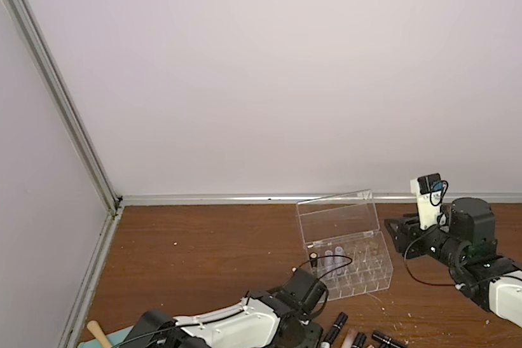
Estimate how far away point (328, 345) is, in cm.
94.9
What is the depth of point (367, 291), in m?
1.042
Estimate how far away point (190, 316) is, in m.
0.562
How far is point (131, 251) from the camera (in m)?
1.149
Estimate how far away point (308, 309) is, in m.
0.789
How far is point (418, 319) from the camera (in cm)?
100.6
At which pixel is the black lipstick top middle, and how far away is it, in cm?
(341, 319), 98.7 cm
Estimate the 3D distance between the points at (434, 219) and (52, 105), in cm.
85.3
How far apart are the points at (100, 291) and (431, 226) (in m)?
0.767
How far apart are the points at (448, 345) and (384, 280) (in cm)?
20.0
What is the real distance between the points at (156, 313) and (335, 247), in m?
0.555
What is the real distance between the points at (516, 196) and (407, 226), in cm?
65.7
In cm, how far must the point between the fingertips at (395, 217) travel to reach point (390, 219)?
3.6
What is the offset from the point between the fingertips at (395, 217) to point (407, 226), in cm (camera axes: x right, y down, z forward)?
-0.1, 2.1, -10.3
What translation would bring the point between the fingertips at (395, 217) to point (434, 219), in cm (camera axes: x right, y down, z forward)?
4.8, 0.9, -9.7
